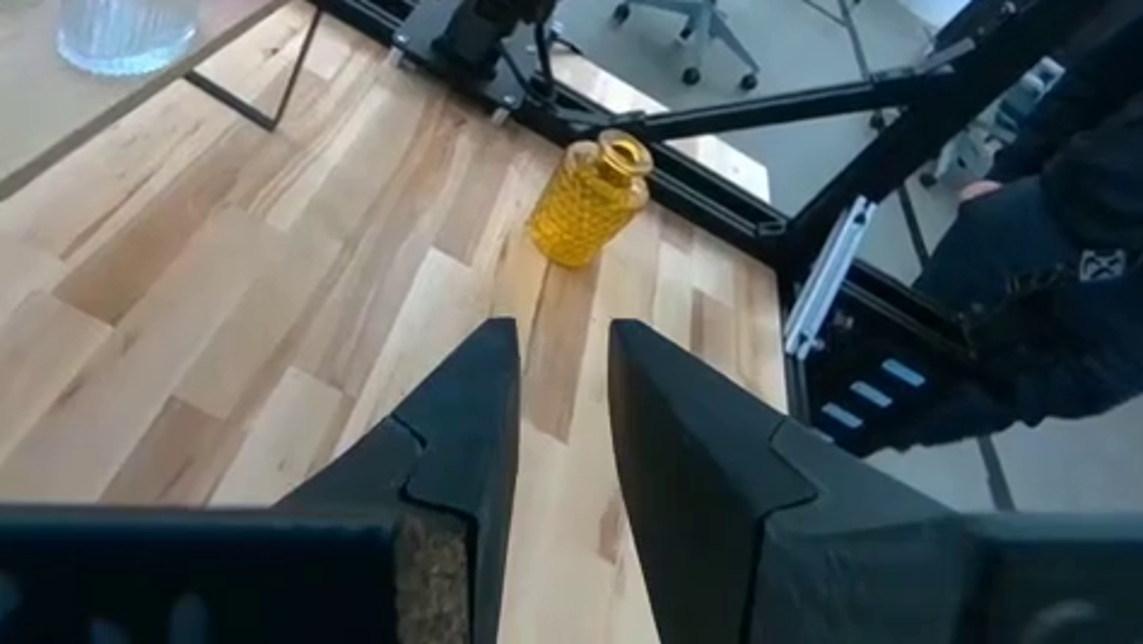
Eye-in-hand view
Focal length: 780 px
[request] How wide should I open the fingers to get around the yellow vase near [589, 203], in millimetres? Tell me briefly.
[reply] The width across the yellow vase near [589, 203] works out to 67 mm.
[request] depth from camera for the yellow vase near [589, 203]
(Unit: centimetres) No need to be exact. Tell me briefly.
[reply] Seen from the camera, the yellow vase near [589, 203] lies at a depth of 58 cm.
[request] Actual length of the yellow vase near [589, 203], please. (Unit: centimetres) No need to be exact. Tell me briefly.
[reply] The longest measurement of the yellow vase near [589, 203] is around 11 cm.
